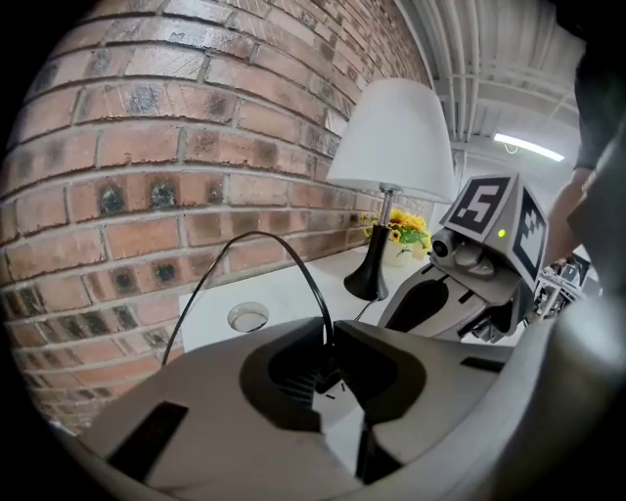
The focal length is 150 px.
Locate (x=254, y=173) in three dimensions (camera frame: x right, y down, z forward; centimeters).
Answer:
(-10.9, -11.8, 21.5)

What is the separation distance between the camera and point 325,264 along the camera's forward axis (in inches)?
14.71

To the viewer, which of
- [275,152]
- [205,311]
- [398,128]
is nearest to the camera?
[398,128]

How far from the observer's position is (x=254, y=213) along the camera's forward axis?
24.0 cm

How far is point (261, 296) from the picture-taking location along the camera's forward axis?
22.4cm

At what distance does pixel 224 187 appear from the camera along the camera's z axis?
0.189m

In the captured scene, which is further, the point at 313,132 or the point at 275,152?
the point at 313,132

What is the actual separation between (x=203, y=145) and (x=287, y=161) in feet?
0.464

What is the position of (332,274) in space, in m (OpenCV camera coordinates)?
(0.024, 0.066, 0.331)

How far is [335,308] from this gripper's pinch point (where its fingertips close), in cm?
12.7

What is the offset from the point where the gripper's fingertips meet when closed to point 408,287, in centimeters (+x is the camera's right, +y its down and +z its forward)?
(8.7, -0.8, 3.6)

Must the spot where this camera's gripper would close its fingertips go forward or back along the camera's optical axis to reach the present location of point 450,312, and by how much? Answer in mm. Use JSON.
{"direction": "back", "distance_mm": 26}

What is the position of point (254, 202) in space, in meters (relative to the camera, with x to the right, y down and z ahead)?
(-0.114, -0.074, 0.233)

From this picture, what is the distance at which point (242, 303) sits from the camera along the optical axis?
20.2cm

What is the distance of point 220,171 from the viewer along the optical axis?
177mm

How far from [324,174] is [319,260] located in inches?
8.51

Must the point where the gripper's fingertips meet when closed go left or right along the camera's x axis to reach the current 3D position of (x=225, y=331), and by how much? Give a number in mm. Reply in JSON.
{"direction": "left", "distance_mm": 128}

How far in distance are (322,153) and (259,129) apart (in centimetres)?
14.7

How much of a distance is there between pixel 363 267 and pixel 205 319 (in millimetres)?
272

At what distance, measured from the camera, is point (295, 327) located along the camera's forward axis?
8.8 cm

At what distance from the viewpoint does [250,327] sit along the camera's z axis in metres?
0.186

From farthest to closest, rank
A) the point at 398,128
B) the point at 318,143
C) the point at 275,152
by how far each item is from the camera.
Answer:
the point at 318,143 → the point at 275,152 → the point at 398,128

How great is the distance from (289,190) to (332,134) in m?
0.175

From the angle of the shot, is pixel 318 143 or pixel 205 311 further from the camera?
pixel 318 143

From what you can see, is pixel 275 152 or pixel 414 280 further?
pixel 275 152

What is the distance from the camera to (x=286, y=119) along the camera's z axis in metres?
0.212

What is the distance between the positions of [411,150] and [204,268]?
32.9cm
